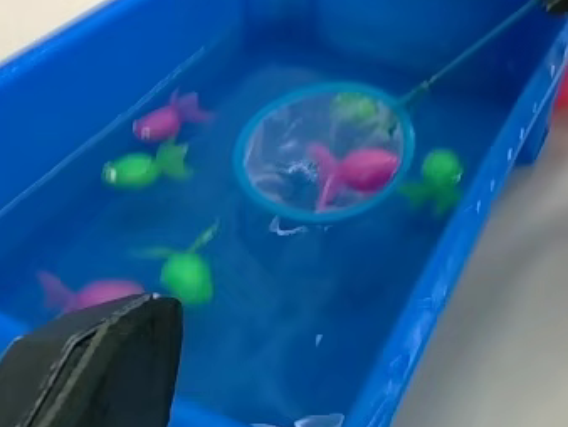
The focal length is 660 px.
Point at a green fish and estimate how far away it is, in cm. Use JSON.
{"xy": [135, 170], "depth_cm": 26.8}
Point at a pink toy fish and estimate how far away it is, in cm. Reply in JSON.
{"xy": [160, 125], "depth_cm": 28.5}
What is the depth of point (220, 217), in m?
0.260
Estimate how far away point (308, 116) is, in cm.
29.5
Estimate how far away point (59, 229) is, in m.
0.249
